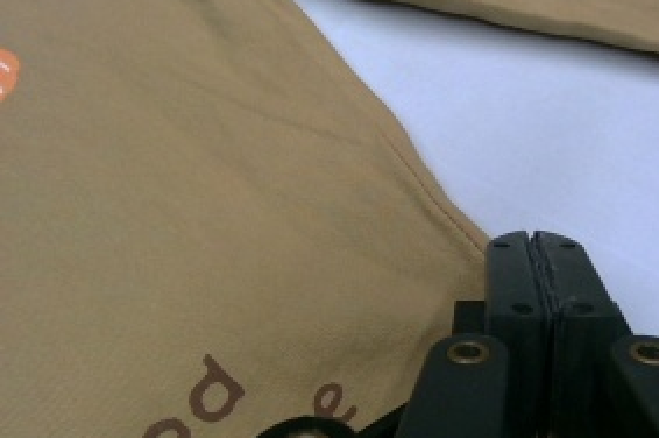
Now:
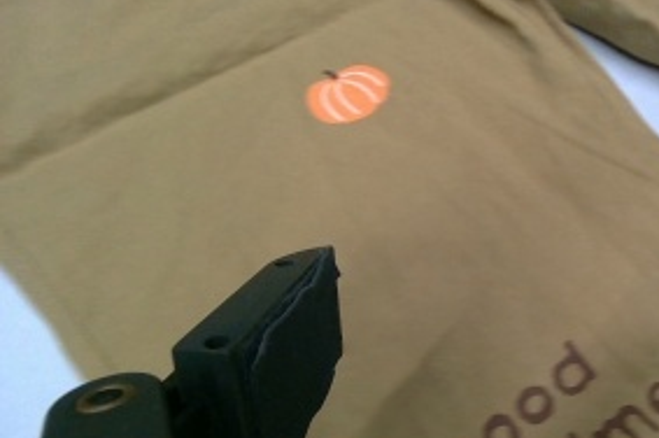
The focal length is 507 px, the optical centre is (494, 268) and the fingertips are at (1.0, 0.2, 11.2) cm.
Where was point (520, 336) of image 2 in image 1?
[153, 359]
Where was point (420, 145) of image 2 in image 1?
[53, 139]
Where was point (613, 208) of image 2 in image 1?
[291, 179]
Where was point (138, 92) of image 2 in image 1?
out of view
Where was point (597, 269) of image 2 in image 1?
[261, 258]
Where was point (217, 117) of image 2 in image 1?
out of view
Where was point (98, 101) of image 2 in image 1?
out of view
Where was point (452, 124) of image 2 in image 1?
[99, 107]
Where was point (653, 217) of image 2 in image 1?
[339, 183]
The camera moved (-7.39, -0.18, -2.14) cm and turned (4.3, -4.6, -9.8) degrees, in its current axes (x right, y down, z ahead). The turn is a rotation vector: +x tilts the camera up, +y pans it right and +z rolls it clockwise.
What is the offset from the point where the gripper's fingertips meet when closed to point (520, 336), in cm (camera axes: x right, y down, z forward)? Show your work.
Same point in image 1: (153, 359)
Lens distortion: small
With the camera's turn undone = (153, 359) rotated by (-4.3, 4.6, 9.8) degrees = (193, 339)
Parallax in x = 193 - 520 = -327 px
Pixels from centre = 193 - 494 = -301 px
Depth = (focal length × move right - pixels from centre × move ahead) / parallax = (507 × (-7.39) - (-301) × (-2.14)) / (-327) = (-3746.73 - 644.14) / (-327) = -4390.87 / (-327) = 13.4 cm
Right of the camera = (x - centre x) × depth / focal length = (520 - 494) × 13.4 / 507 = 0.7 cm
Down from the camera = (y - centre y) × depth / focal length = (336 - 268) × 13.4 / 507 = 1.8 cm
Offset = (right, down, depth) - fingertips = (0.7, 1.8, 13.4) - (1.0, 0.2, 11.2) = (-0.3, 1.6, 2.2) cm
Between the fingers? no
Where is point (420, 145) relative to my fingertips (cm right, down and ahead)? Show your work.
Same point in image 1: (53, 139)
Lens distortion: small
With the camera's turn undone = (53, 139) rotated by (-4.3, 4.6, 9.8) degrees = (150, 122)
Parallax in x = 150 - 420 = -270 px
Pixels from centre = 150 - 494 = -344 px
Depth = (focal length × move right - pixels from centre × move ahead) / parallax = (507 × (-7.39) - (-344) × (-2.14)) / (-270) = (-3746.73 - 736.16) / (-270) = -4482.89 / (-270) = 16.6 cm
Right of the camera = (x - centre x) × depth / focal length = (420 - 494) × 16.6 / 507 = -2.4 cm
Down from the camera = (y - centre y) × depth / focal length = (145 - 268) × 16.6 / 507 = -4.0 cm
Offset = (right, down, depth) - fingertips = (-2.4, -4.0, 16.6) - (1.0, 0.2, 11.2) = (-3.4, -4.2, 5.4) cm
Between the fingers? no
